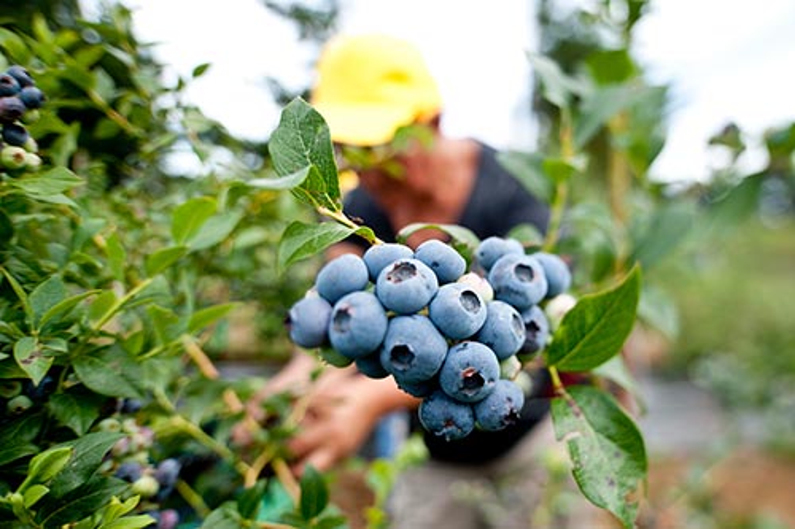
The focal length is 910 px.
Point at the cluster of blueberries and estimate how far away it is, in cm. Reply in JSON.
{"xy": [438, 323], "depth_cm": 20.9}
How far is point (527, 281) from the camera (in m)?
0.235
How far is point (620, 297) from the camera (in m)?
0.237
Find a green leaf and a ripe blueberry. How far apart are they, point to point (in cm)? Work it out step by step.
Green leaf: at (306, 154), depth ~ 21.8 cm
Ripe blueberry: at (356, 324), depth ~ 20.8 cm
Gap in the image plane ~ 4.2 cm
Depth gap = 21.8 - 20.8 = 1.0 cm
Distance = sqrt(gap in the image plane**2 + depth gap**2) = sqrt(4.2**2 + 1.0**2) = 4.3 cm
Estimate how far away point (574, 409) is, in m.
0.247
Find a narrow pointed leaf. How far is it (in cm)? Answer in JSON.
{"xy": [597, 326], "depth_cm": 24.0}
